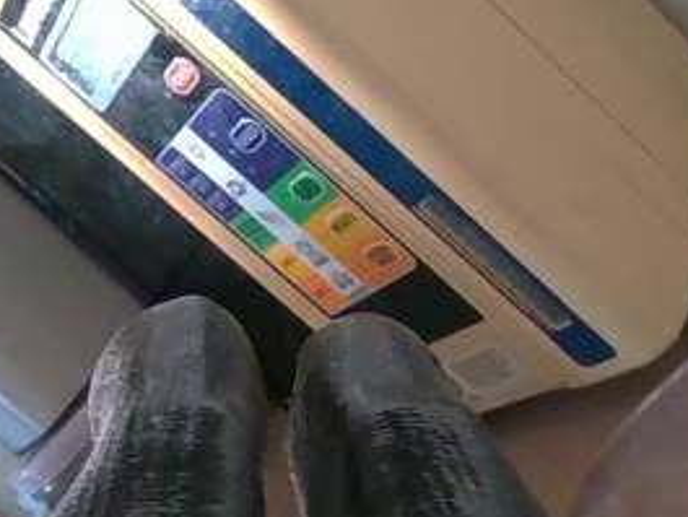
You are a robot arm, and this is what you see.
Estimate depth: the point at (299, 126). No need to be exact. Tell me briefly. In camera coordinates, the point at (299, 126) has a depth of 37 centimetres.
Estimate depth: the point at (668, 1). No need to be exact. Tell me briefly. In camera coordinates, the point at (668, 1) has a depth of 46 centimetres.
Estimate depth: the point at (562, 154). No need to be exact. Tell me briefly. In camera coordinates, the point at (562, 154) has a depth of 37 centimetres.
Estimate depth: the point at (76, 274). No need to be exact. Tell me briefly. In camera coordinates, the point at (76, 274) has a depth of 54 centimetres.
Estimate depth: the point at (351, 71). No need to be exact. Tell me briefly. In camera coordinates, the point at (351, 71) has a depth of 35 centimetres.
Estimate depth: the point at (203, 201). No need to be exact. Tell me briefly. In camera coordinates, the point at (203, 201) has a depth of 43 centimetres.
